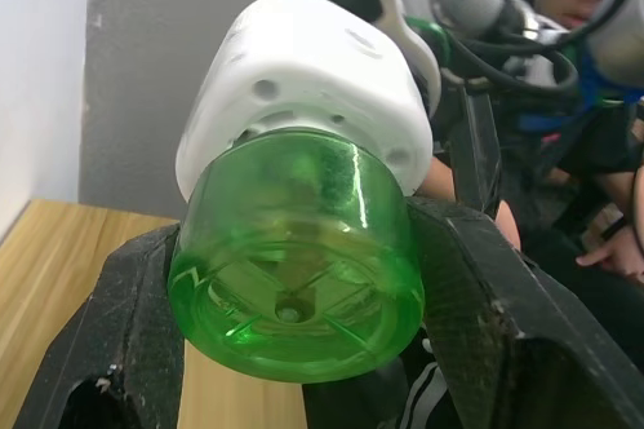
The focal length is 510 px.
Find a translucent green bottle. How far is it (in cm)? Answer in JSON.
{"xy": [296, 286], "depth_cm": 8.7}
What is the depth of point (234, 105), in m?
0.112
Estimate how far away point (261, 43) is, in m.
0.114
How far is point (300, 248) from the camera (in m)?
0.081
